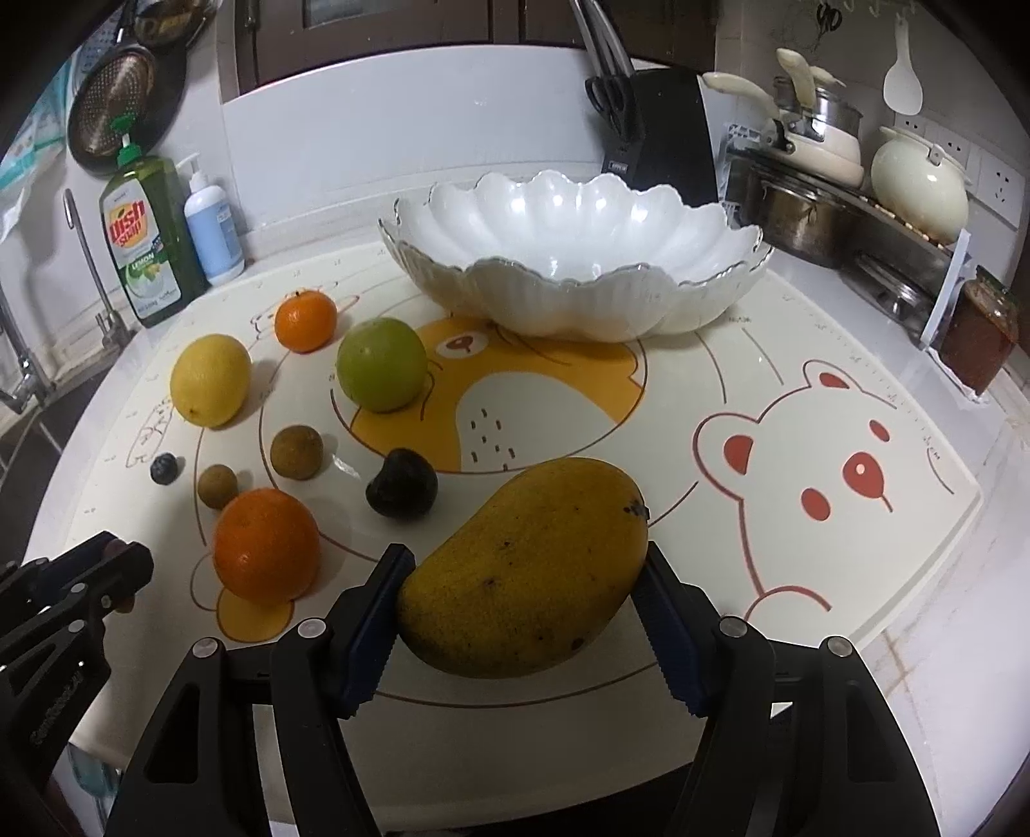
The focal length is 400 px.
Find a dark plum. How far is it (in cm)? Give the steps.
Location: (403, 483)
Edges: (379, 471), (433, 505)
Size in pixels = √((433 - 379)² + (505 - 471)²) = 64 px
Real size ≈ 2.5 cm
Distance = focal length · real size / size in pixels = 400 · 2.5 / 64 = 15.6 cm
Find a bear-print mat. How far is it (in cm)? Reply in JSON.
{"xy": [837, 400], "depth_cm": 21.0}
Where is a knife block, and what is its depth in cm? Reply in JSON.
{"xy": [664, 136], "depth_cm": 35.5}
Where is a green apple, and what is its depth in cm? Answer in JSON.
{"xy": [382, 364], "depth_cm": 18.0}
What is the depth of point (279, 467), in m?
0.160
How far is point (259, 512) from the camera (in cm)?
11.8
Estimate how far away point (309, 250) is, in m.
0.409
